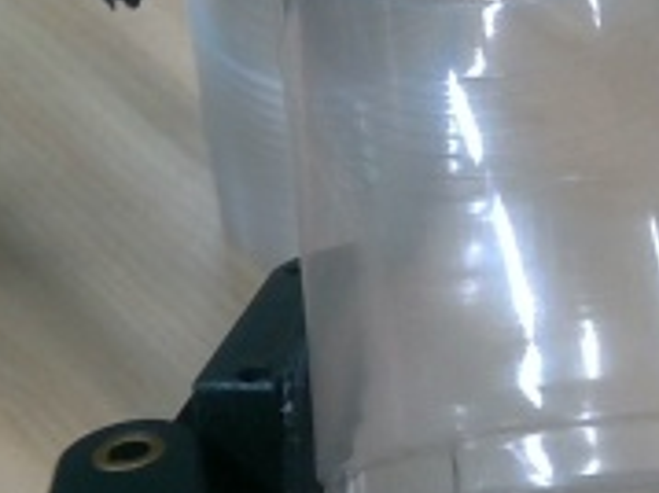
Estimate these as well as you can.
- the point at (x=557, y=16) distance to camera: 7.0 centimeters
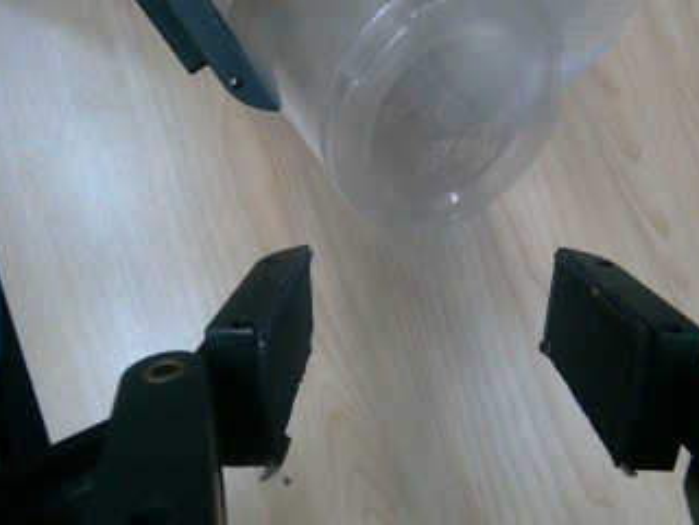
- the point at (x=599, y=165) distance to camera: 27.7 centimeters
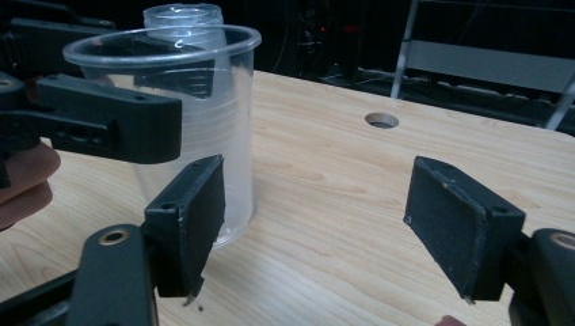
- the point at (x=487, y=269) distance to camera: 6.5 centimeters
